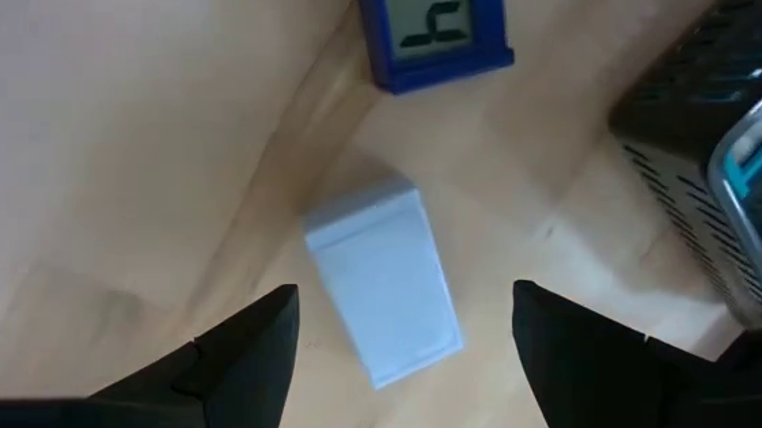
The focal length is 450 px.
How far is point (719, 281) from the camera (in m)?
0.170
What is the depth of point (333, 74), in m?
0.120
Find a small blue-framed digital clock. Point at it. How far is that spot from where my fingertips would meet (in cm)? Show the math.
Where the fingertips would meet: pixel (417, 309), depth ≈ 10.9 cm
Small blue-framed digital clock: pixel (435, 30), depth ≈ 11.1 cm
Ahead = object depth - fingertip depth = 11.1 - 10.9 = 0.2 cm
Right of the fingertips ≈ 0.5 cm
Down from the fingertips ≈ -7.0 cm
Distance = √(ahead² + right² + down²) = √(0.2² + 0.5² + (-7.0)²) = 7.0 cm
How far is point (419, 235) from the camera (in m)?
0.130
